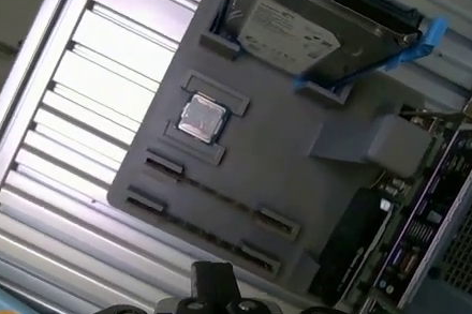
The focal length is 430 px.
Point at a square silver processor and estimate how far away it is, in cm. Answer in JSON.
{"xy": [201, 120], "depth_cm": 35.8}
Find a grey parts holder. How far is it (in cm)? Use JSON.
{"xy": [220, 172], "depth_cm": 37.0}
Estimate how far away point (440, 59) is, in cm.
37.3
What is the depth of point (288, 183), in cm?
37.1
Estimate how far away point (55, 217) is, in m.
0.382
